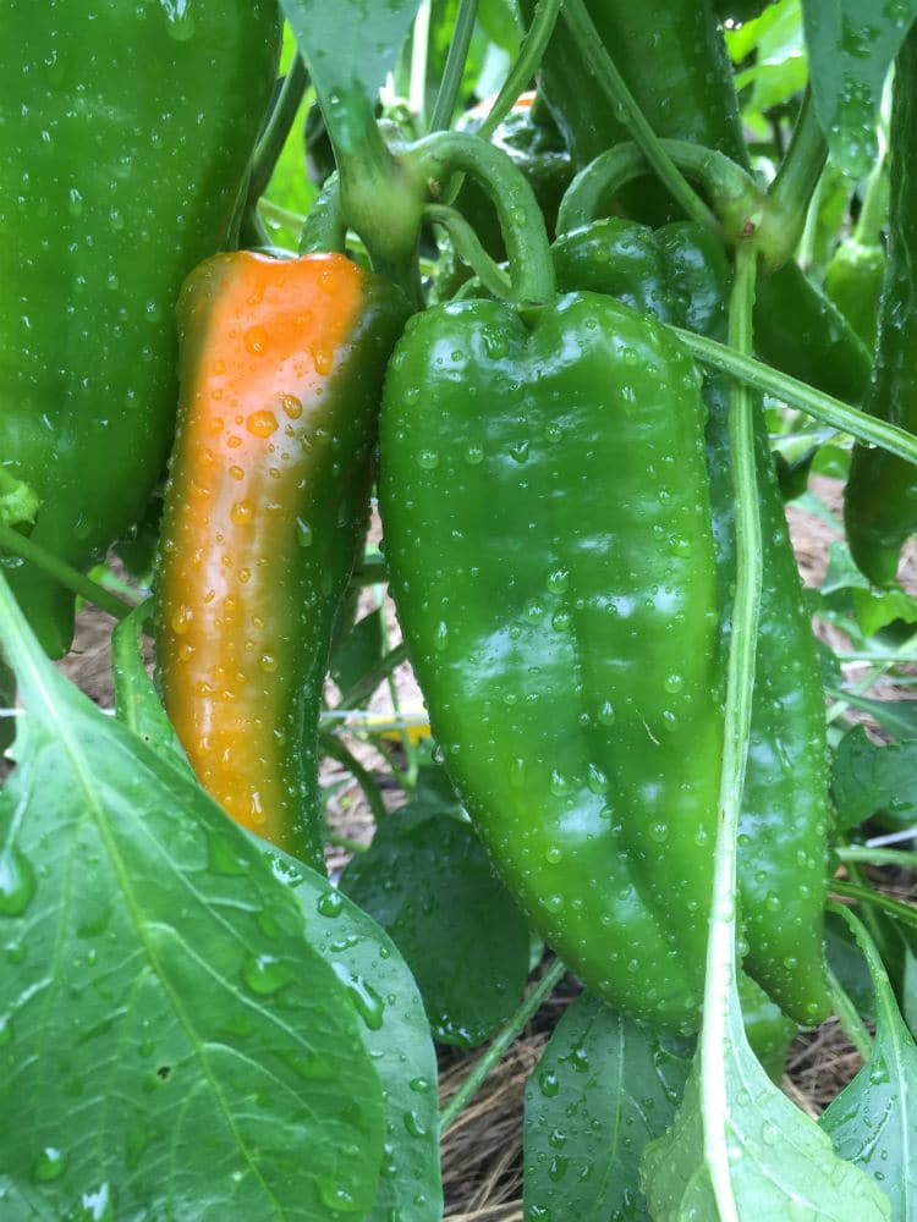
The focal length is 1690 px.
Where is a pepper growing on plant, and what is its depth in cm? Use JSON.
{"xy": [563, 606], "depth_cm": 28.9}
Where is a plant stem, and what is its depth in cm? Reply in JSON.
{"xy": [682, 155], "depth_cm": 31.5}
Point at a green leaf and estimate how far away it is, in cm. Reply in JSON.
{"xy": [444, 920], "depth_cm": 37.2}
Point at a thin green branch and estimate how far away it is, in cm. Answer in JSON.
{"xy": [501, 1044], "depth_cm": 35.6}
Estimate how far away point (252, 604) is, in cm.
29.4
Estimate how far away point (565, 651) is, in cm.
28.9
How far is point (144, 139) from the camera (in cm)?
29.1
